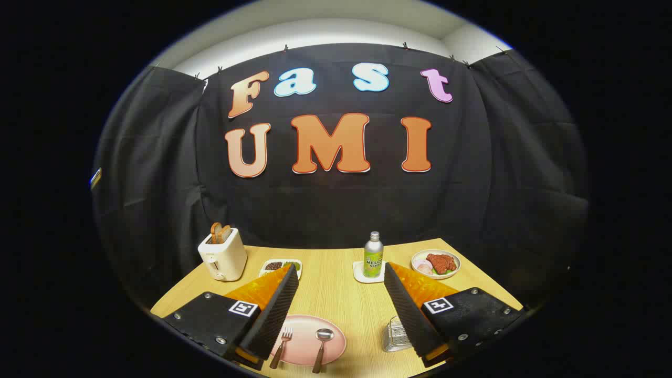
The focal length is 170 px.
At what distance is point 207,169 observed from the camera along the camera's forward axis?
792 mm

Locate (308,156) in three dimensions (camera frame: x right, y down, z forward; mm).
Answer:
(-145, -206, 757)

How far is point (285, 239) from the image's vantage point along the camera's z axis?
86.8 centimetres

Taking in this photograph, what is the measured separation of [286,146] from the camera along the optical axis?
75.1 centimetres

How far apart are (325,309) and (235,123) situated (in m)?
1.030

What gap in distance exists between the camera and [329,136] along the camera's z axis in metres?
0.731

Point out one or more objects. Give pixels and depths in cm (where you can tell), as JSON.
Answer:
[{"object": "round pink plate", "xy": [302, 349]}, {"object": "cream toaster", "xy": [222, 254], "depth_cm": 42.4}, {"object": "wire cutlery holder", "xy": [395, 336]}, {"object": "metal bottle", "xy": [373, 254], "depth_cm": 48.2}, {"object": "table", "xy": [336, 294], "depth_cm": 44.4}, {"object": "white coaster", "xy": [359, 274], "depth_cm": 53.4}]

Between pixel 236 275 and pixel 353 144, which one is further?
pixel 353 144

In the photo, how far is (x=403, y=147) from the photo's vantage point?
733mm

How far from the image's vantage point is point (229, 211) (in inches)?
33.99

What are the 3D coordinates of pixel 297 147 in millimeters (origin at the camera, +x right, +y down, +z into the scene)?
(-195, -256, 751)

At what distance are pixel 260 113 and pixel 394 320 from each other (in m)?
1.084

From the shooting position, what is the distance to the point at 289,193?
0.809 m

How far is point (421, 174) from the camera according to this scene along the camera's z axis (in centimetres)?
76.1

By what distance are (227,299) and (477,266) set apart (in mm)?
1396

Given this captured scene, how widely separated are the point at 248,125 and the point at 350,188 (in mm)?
651

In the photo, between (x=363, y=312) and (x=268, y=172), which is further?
(x=268, y=172)
